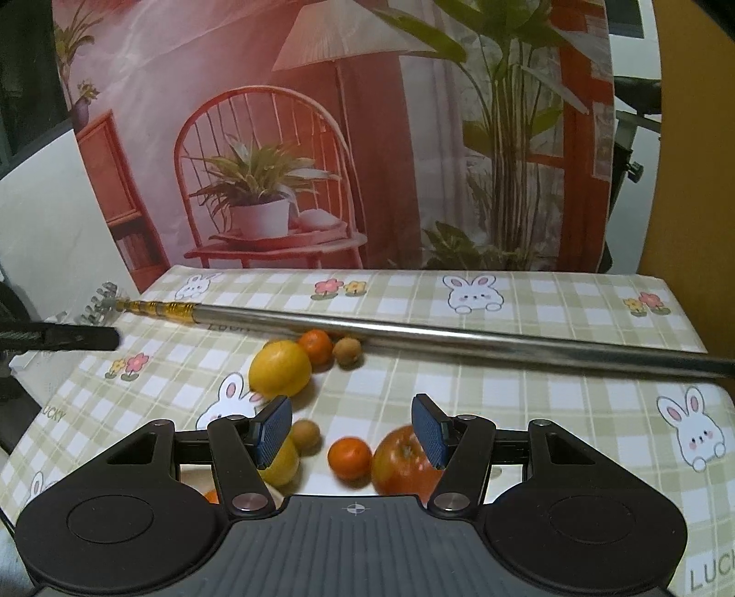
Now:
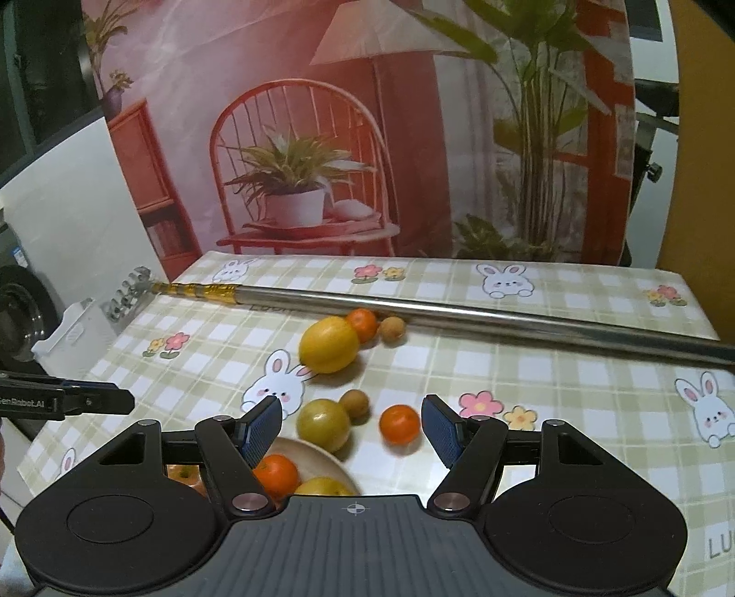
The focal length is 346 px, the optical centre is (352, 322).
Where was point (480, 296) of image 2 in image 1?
[444, 312]
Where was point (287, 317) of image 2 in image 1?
[244, 338]
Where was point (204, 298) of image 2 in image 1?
[164, 316]
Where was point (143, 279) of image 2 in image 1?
[109, 296]
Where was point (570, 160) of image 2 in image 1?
[545, 162]
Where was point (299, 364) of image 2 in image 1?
[250, 390]
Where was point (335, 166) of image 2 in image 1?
[298, 175]
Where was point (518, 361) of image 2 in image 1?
[483, 384]
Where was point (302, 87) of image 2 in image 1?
[264, 94]
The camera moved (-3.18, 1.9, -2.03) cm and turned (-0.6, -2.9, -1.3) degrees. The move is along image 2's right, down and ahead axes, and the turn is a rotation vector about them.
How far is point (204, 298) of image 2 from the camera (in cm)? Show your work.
In image 1: (164, 316)
Lens distortion: too large to triangulate
Estimated depth ≈ 54.4 cm
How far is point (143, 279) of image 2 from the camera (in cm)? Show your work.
In image 1: (109, 296)
Lens distortion: too large to triangulate
Estimated depth ≈ 64.2 cm
